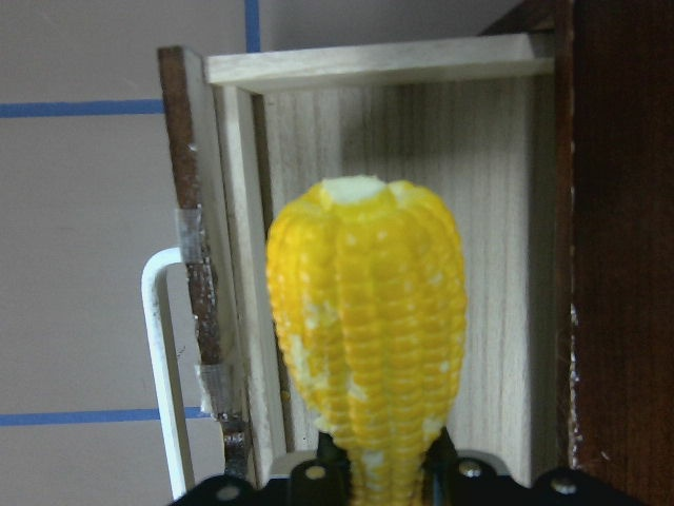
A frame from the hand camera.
The distance between the lens and the surface at <529, 108> is 9.4 inches.
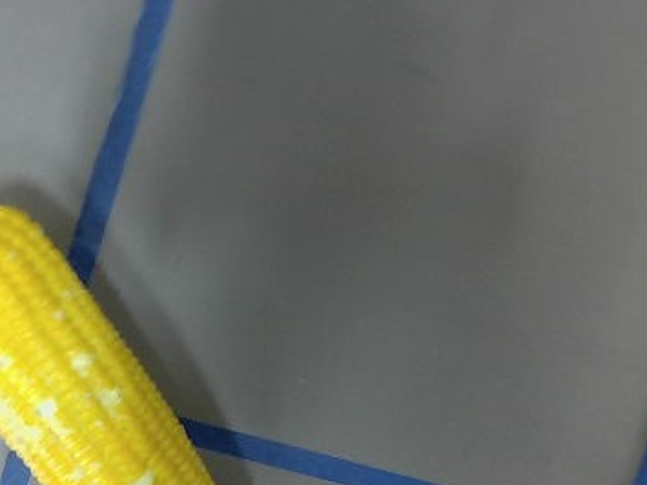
The distance between the lens and the surface at <133, 199> is 11.8 inches.
